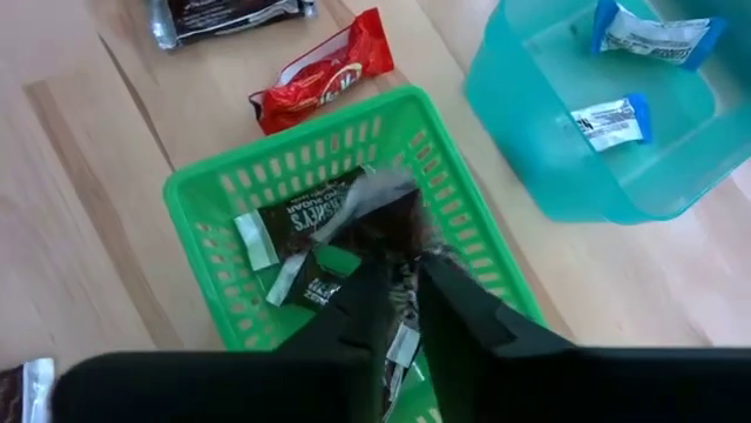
distance gripper fingertips→the green basket at pixel 223,187?
9.3 centimeters.
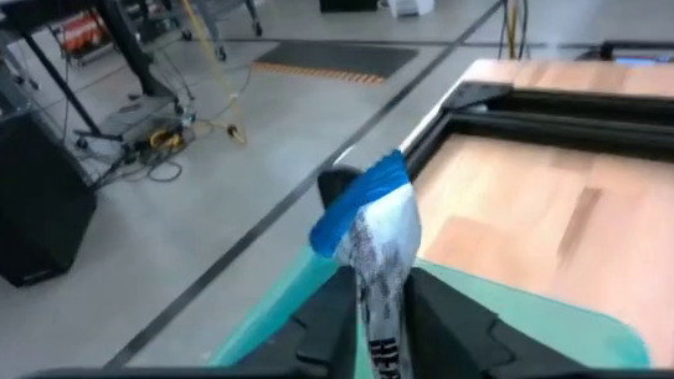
distance gripper fingertips→the blue-and-white candy bar at pixel 377,240?
1.6 centimeters.
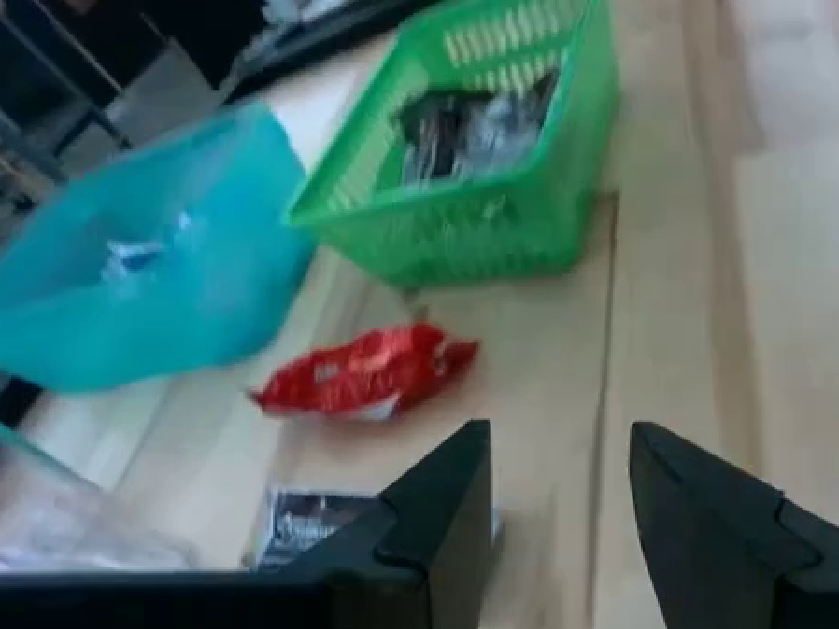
distance gripper fingertips→the teal plastic bin at pixel 92,327?
26.0 centimeters.
